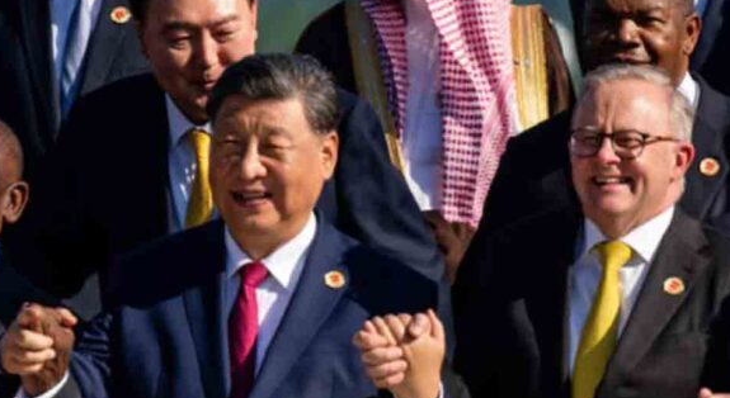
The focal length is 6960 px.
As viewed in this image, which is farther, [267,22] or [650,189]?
[267,22]

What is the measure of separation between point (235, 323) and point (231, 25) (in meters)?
1.48

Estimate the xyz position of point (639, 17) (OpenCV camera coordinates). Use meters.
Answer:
(0.68, -0.45, 17.39)

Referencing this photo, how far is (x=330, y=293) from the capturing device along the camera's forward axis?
52.5ft

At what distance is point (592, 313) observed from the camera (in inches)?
636

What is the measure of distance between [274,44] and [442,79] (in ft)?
27.6

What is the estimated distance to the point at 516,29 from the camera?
18.8m

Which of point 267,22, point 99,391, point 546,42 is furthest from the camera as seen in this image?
point 267,22

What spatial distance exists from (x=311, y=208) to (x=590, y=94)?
2.42 ft

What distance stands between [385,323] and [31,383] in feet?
2.81

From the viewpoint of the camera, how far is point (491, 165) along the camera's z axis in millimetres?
18349

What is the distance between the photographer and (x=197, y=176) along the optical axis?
1742 cm

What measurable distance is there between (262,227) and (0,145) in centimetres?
95

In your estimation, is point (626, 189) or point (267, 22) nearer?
point (626, 189)

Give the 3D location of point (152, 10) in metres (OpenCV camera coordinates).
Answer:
(-0.53, -0.47, 17.42)

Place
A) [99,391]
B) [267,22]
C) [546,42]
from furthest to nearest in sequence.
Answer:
[267,22]
[546,42]
[99,391]

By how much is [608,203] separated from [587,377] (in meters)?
0.41

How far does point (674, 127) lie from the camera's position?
16323mm

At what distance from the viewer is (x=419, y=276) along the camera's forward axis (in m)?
16.1

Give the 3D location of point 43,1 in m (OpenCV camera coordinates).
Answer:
(-0.86, -0.53, 18.57)

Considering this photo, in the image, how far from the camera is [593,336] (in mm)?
16101

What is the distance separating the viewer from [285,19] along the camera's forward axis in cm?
2833

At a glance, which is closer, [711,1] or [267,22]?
[711,1]
